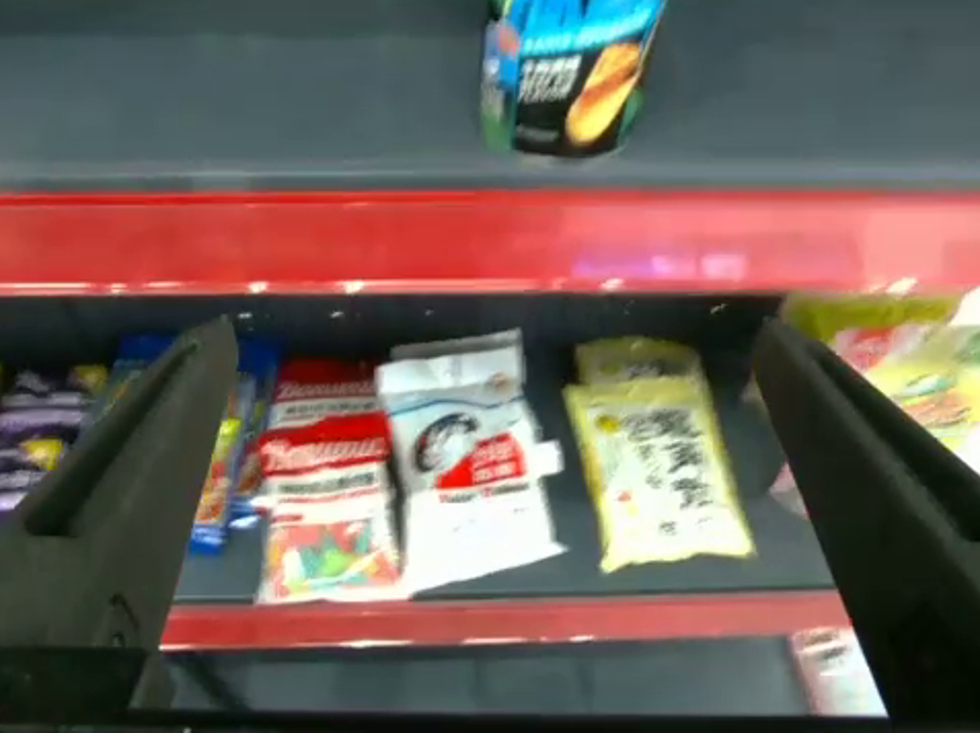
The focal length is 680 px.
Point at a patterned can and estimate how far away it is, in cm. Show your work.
Location: (576, 68)
Edge pixels: (481, 75), (644, 75)
Apparent size = 644 - 481 = 163 px
Physical size ≈ 6.0 cm
Distance = focal length × physical size / apparent size = 680 × 6.0 / 163 = 25.0 cm
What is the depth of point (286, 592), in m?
0.578
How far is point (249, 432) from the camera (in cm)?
66.5
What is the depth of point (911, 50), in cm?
34.4
